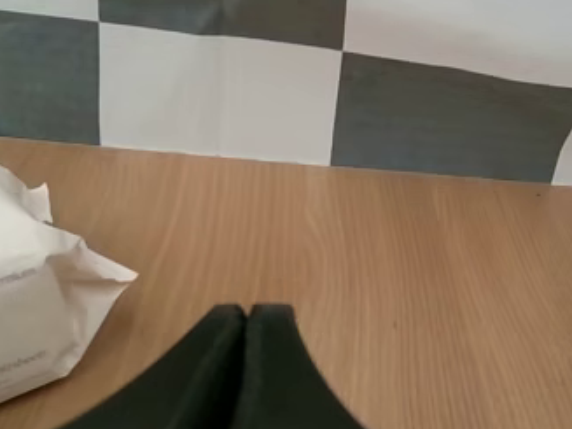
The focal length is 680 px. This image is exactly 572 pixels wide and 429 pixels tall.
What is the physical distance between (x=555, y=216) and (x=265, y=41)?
0.23 m

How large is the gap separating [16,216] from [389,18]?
24.0cm

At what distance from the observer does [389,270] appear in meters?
0.39

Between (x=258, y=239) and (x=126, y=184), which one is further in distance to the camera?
(x=126, y=184)

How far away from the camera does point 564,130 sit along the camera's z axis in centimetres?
44.4

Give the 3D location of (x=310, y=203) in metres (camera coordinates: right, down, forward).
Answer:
(0.016, -0.007, 0.435)

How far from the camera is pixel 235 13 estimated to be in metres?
0.41

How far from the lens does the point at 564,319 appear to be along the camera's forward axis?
1.187 ft

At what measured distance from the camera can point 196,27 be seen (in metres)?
0.42

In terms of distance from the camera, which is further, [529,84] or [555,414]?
[529,84]

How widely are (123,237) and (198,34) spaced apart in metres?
0.14

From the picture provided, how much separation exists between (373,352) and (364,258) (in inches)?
2.88

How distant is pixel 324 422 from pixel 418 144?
1.318ft

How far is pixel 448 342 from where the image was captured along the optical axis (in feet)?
1.12

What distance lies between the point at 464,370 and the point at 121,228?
20.4cm

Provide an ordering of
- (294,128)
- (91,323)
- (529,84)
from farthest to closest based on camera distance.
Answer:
(294,128) → (529,84) → (91,323)

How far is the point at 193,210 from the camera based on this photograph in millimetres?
417

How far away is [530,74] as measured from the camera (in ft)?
1.36

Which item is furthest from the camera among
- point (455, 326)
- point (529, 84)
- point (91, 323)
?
point (529, 84)

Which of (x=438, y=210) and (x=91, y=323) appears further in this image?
(x=438, y=210)

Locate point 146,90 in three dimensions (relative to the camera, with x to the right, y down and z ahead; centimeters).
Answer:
(-9.2, -8.3, 44.9)

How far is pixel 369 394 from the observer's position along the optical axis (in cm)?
31.1

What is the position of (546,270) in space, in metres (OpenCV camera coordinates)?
(0.154, 0.033, 0.397)
